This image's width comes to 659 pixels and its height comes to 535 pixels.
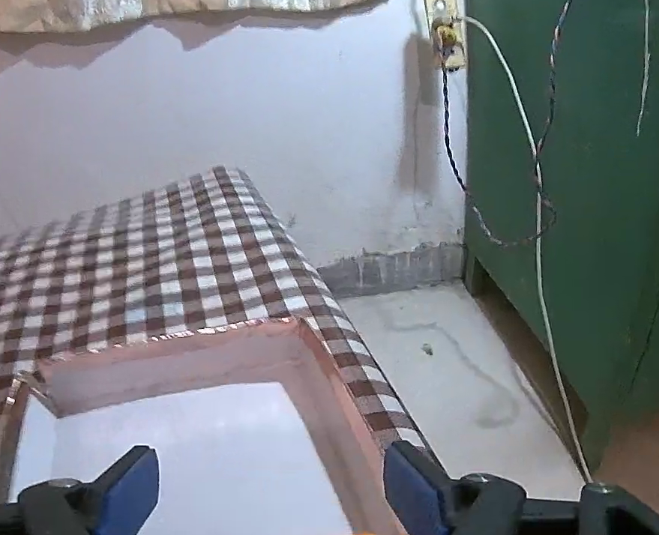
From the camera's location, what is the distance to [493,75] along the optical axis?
91.6cm

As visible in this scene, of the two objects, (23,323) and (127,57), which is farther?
(127,57)

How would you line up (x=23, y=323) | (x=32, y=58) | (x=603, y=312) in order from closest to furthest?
(x=23, y=323), (x=603, y=312), (x=32, y=58)

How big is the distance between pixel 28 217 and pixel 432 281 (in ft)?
2.89

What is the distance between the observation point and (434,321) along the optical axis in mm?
1127

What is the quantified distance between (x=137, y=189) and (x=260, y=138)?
0.26 m

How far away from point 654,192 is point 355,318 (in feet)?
2.31

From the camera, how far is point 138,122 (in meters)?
0.97

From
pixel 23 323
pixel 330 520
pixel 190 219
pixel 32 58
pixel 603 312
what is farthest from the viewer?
pixel 32 58

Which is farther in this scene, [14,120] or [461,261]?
[461,261]

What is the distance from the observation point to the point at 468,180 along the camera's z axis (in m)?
1.11

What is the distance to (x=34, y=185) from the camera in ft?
3.19

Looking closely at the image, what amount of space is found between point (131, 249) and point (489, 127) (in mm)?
722

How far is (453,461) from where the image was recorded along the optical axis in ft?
2.67

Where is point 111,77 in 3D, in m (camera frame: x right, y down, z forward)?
(-0.390, -0.357, 0.924)

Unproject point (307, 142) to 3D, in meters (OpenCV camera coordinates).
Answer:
(-0.040, -0.245, 1.072)

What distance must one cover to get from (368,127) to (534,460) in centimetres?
68.7

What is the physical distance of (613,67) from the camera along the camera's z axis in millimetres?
593

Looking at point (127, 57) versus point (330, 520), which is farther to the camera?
point (127, 57)

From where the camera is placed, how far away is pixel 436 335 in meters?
1.09

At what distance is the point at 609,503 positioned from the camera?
0.08 metres

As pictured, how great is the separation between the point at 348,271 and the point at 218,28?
573 millimetres

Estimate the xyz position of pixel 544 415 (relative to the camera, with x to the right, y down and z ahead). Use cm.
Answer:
(36.9, 24.2, 87.0)
